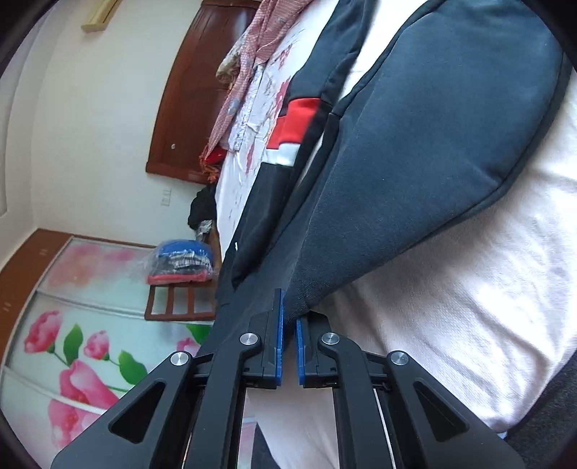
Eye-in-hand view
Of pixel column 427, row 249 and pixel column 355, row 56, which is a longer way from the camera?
pixel column 355, row 56
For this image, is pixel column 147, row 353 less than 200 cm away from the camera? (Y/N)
Y
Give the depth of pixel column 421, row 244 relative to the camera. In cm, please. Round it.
approximately 13 cm
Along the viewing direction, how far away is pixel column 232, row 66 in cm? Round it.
approximately 108 cm
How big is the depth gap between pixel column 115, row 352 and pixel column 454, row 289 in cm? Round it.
approximately 89 cm
